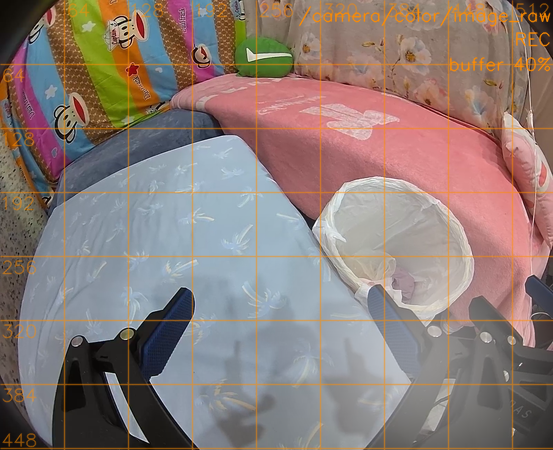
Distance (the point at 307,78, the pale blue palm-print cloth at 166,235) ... 121 centimeters.
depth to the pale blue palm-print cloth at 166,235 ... 29 centimeters.
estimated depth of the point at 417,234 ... 36 centimeters.
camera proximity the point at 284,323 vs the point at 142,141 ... The point at 284,323.
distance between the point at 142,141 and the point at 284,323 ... 78 centimeters.
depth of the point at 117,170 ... 53 centimeters.
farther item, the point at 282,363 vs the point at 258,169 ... The point at 258,169.
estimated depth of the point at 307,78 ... 104 centimeters.
